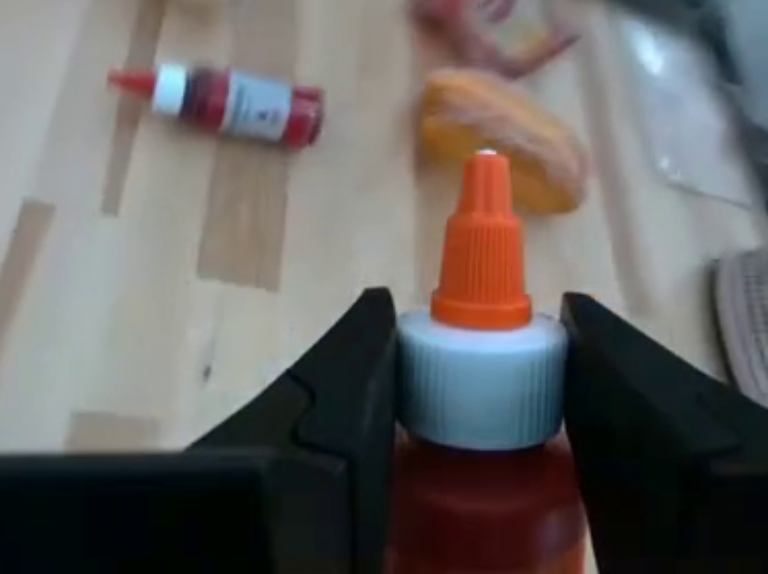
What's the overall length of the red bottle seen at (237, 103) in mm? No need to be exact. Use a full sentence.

The overall length of the red bottle seen at (237, 103) works out to 118 mm.

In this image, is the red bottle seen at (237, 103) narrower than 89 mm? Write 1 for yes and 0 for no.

1

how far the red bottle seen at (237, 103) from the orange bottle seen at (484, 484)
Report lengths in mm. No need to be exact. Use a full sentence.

From the red bottle seen at (237, 103) to the orange bottle seen at (484, 484) it is 326 mm.

